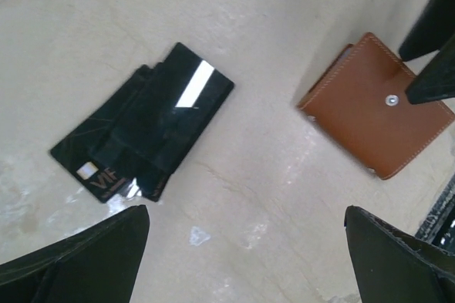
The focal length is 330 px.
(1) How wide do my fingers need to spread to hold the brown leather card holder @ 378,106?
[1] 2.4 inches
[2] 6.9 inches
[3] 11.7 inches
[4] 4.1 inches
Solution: [4]
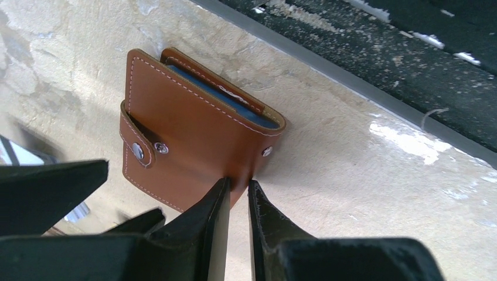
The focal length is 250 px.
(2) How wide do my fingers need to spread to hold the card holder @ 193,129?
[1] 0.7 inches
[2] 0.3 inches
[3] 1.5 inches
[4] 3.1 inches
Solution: [4]
